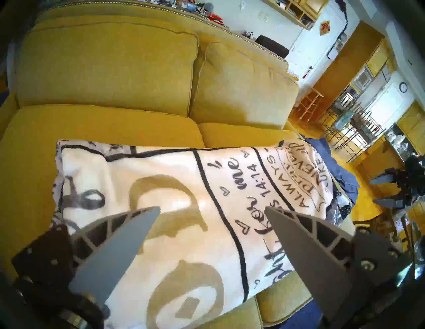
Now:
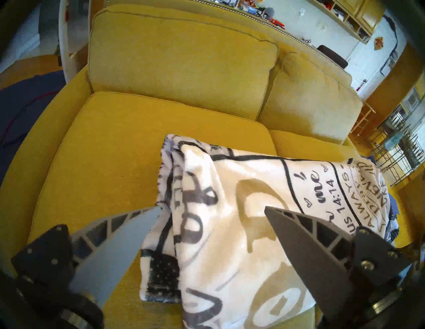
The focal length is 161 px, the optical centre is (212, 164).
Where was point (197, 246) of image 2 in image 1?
hidden
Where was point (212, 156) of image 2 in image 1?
[110, 156]
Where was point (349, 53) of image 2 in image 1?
[293, 41]
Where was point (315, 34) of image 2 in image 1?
[258, 26]
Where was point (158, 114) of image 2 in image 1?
[68, 121]
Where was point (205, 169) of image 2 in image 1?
[87, 171]
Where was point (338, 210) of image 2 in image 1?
[262, 194]
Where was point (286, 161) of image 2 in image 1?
[199, 152]
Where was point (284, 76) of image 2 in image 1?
[209, 68]
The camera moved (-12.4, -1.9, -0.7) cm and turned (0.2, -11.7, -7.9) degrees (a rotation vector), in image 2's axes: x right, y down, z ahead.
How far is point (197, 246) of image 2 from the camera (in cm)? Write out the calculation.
Match in image 1: hidden, so can't triangulate
Depth ~ 19.7 cm
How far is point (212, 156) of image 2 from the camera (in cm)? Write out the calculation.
Match in image 1: (110, 156)
Lens distortion: too large to triangulate
Depth ~ 32.0 cm
